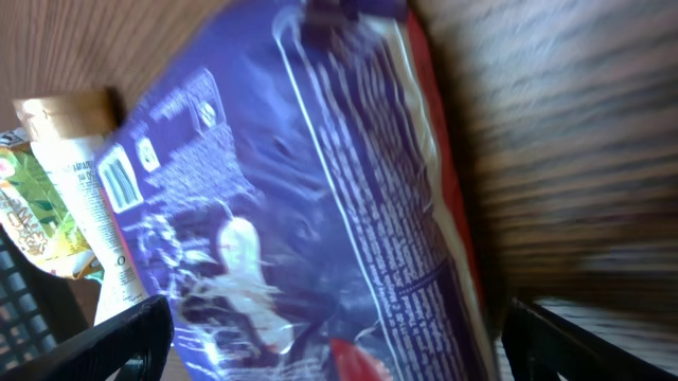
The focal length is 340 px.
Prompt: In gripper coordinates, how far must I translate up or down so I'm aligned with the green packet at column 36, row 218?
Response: The gripper should go 0.071 m down.

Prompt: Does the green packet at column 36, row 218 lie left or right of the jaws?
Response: Easy: left.

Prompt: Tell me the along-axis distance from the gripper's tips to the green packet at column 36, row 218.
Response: That'd be 0.177 m.

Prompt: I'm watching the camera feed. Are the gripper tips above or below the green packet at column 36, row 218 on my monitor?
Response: In the camera image, the gripper tips are below the green packet at column 36, row 218.

